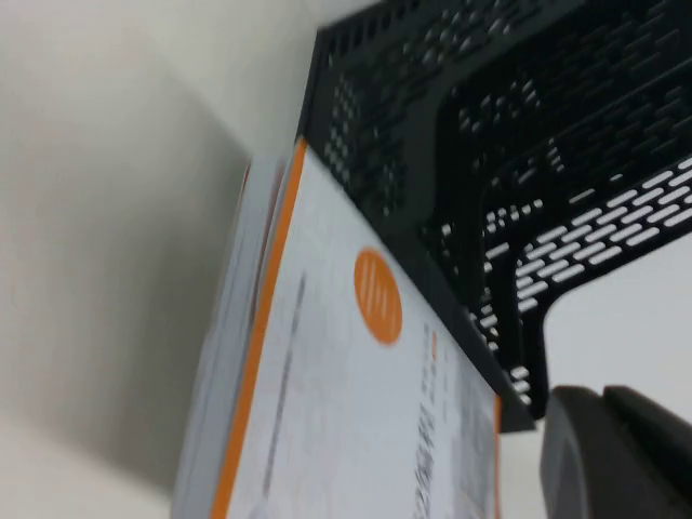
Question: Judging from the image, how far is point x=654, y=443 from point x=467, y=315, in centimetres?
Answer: 30.1

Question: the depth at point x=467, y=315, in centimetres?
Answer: 39.0

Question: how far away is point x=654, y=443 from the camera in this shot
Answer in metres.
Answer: 0.092

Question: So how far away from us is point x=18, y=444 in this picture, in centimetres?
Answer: 21.2

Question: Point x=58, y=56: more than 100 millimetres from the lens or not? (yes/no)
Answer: Yes

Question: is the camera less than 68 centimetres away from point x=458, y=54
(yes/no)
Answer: Yes

